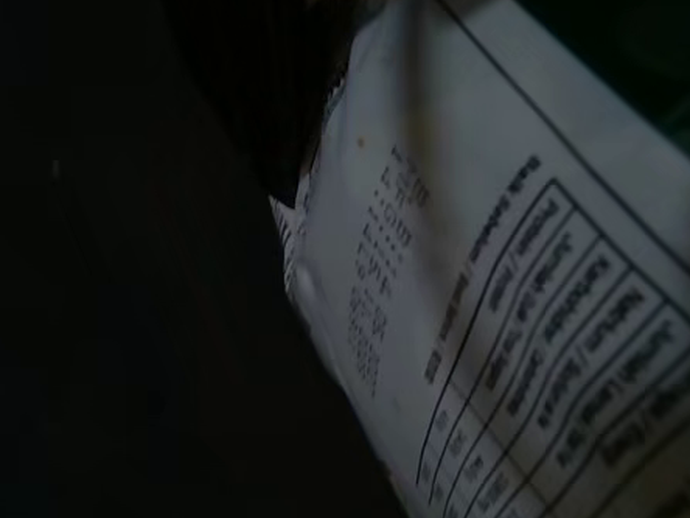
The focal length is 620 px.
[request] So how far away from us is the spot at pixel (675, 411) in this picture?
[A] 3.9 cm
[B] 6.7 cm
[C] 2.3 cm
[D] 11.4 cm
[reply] [B] 6.7 cm
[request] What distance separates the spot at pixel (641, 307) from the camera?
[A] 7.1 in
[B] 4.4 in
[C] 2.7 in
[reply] [C] 2.7 in
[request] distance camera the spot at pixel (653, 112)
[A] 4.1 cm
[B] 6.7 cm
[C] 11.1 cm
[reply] [B] 6.7 cm
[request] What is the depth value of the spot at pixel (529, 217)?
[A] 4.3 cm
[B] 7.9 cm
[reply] [B] 7.9 cm
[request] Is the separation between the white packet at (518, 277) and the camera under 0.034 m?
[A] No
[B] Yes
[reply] [A] No
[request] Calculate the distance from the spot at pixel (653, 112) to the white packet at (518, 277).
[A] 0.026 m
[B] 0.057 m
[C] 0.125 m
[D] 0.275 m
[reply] [A] 0.026 m
